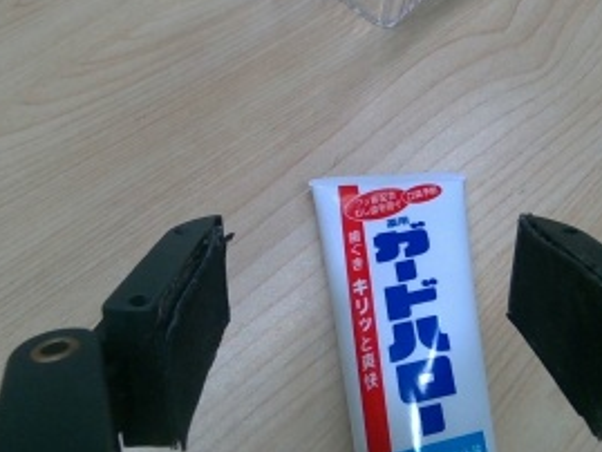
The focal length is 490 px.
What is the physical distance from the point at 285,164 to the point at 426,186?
0.059 meters

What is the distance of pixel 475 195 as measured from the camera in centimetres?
19.5

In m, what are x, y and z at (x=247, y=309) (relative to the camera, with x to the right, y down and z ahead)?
(-0.020, 0.032, 0.185)

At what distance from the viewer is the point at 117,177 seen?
204 mm

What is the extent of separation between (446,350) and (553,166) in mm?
99

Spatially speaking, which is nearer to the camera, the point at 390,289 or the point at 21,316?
the point at 390,289

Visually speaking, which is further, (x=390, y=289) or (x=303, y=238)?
(x=303, y=238)

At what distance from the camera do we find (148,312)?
0.068m

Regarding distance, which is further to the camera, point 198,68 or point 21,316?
point 198,68

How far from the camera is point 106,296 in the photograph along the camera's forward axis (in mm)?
189

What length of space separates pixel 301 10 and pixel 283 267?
12.4cm

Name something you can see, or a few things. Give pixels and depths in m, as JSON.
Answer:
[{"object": "tube", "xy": [410, 334], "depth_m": 0.153}]

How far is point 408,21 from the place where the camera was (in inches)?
8.79

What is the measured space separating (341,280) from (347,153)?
6.2 centimetres

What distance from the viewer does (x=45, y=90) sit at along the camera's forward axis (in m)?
0.219

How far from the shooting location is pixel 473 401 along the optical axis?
0.146 m

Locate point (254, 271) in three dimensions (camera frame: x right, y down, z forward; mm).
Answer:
(-18, 18, 189)

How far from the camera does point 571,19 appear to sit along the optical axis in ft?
0.724
